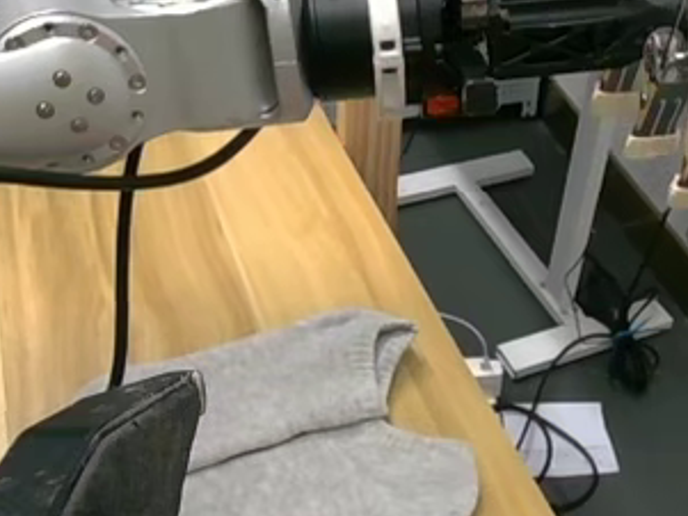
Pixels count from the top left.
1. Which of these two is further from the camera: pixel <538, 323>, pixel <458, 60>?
pixel <538, 323>
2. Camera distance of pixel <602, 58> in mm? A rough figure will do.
312
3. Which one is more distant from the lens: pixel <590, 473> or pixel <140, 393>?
pixel <590, 473>
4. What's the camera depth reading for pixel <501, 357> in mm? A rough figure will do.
1354
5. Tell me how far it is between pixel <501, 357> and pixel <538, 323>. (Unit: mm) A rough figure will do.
105
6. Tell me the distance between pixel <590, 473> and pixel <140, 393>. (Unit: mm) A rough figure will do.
1201
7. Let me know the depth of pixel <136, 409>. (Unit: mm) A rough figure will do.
89
